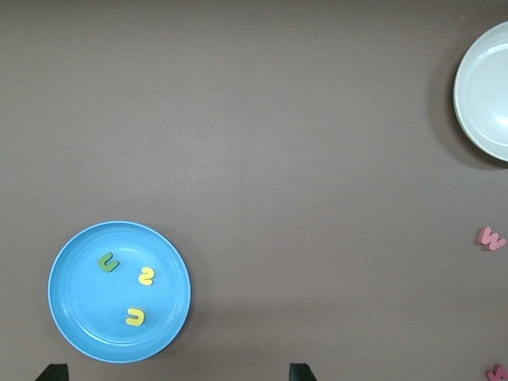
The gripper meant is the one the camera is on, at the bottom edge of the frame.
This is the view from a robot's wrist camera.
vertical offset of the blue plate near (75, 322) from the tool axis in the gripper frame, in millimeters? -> Down 101 millimeters
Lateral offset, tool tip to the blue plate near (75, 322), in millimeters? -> Left 174 millimeters
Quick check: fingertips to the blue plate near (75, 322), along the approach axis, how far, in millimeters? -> 358 millimeters
